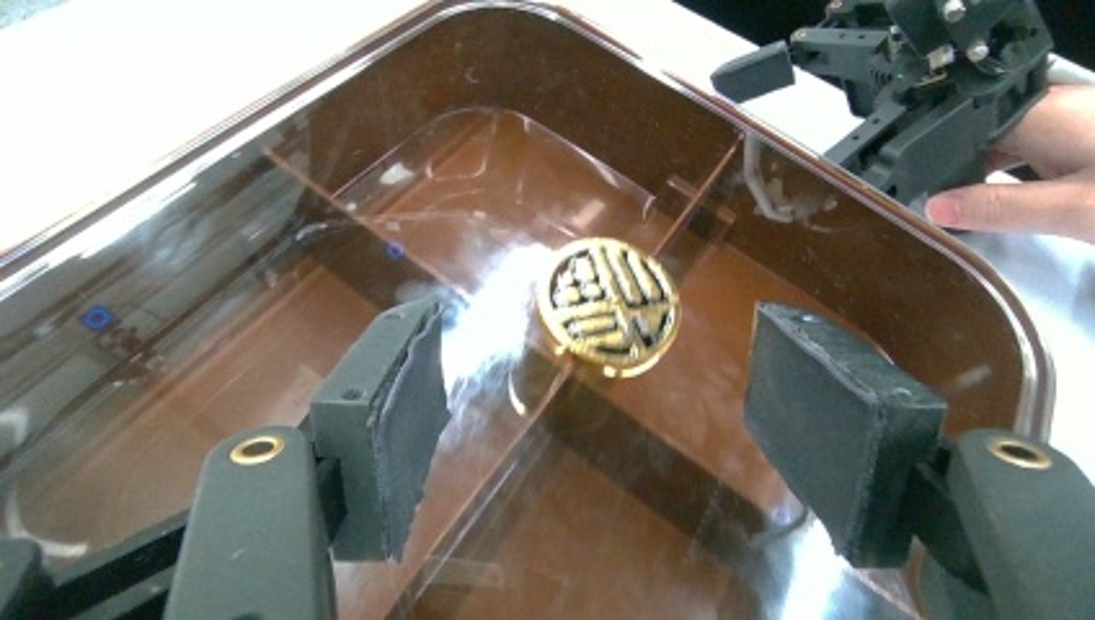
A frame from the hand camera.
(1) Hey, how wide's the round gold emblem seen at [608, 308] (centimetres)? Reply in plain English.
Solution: Approximately 3.2 centimetres.
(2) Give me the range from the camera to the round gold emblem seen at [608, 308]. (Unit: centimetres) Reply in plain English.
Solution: Roughly 12.1 centimetres from the viewpoint.
